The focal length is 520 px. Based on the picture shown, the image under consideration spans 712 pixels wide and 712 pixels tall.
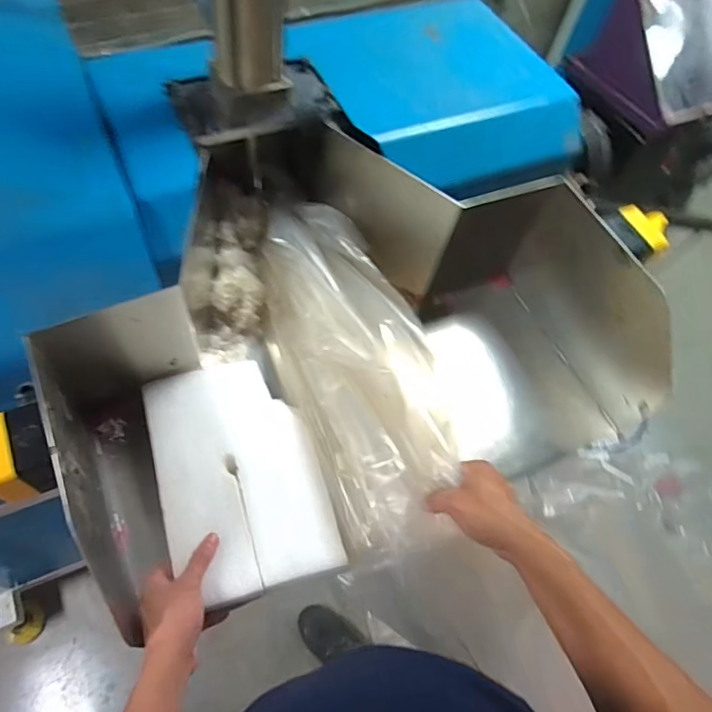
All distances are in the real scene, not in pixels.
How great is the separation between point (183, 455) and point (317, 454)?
6.92 inches

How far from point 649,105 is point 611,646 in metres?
1.033

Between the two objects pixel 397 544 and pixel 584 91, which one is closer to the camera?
pixel 397 544

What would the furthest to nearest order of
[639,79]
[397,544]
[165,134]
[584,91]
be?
[584,91] → [639,79] → [165,134] → [397,544]

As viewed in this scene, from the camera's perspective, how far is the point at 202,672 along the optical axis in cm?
131.7

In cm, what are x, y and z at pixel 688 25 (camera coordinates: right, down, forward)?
(67.5, -67.4, 114.6)

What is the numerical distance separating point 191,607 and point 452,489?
0.308m

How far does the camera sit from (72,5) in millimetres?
1529

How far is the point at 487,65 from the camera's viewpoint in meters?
0.853

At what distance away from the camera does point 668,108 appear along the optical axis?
1.112 meters

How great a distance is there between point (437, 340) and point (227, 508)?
2.078 feet

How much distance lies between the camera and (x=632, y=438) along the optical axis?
1.893m

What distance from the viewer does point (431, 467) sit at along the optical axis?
0.593m

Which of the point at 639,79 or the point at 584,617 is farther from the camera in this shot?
the point at 639,79

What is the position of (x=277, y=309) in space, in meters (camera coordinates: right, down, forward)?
(-0.125, -0.071, 0.801)

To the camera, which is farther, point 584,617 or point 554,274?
point 554,274

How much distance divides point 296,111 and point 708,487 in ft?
5.401

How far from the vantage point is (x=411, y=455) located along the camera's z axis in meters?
0.608

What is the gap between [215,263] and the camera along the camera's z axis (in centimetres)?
81.5

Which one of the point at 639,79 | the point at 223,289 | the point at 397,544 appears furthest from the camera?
the point at 639,79

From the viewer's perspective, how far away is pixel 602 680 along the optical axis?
455mm

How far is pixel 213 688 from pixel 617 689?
122.1 cm

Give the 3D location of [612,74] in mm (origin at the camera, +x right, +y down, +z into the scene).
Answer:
(526, -580, 1142)
